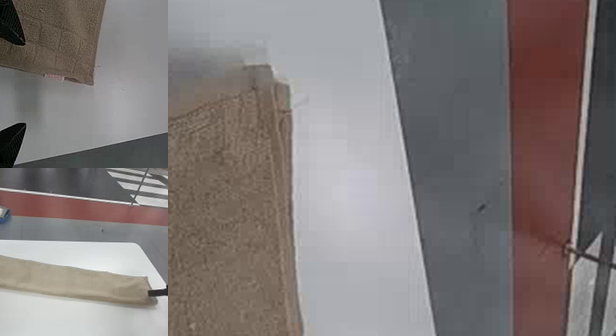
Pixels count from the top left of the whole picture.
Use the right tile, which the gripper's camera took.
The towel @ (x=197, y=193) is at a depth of 23.2 cm.
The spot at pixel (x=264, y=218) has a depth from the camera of 27.0 cm.
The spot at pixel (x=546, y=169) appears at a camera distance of 263.4 cm.
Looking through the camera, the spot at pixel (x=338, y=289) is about 35.5 cm away.
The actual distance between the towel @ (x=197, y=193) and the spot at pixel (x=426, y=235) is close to 171.0 cm.
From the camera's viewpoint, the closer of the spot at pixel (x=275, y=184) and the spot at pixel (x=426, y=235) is the spot at pixel (x=275, y=184).
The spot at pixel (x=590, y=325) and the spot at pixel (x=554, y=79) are 270.2 cm apart.
